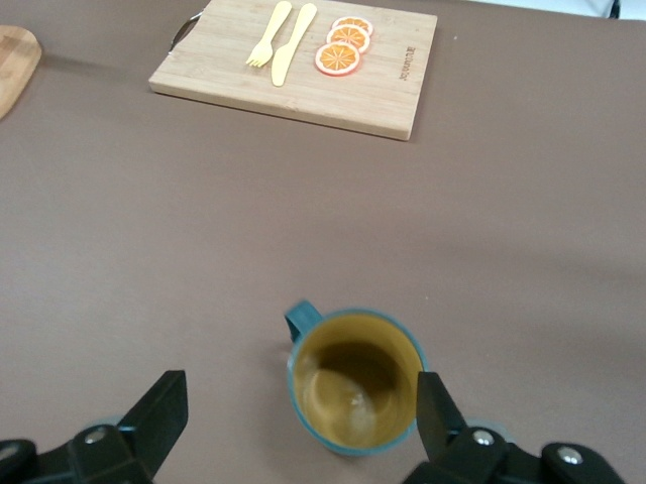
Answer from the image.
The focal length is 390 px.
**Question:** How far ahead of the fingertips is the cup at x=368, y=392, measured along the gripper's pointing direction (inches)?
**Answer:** 4.6 in

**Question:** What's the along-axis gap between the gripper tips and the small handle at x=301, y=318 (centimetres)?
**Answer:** 9.3 cm

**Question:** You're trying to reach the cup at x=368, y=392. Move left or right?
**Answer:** Right

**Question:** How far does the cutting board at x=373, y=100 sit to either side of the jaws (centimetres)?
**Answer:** 6.6 cm to the right

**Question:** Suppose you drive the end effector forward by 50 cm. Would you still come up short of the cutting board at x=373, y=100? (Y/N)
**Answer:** N

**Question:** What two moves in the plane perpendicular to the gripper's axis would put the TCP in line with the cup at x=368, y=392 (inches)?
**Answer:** 1.6 in to the right, 2.2 in down

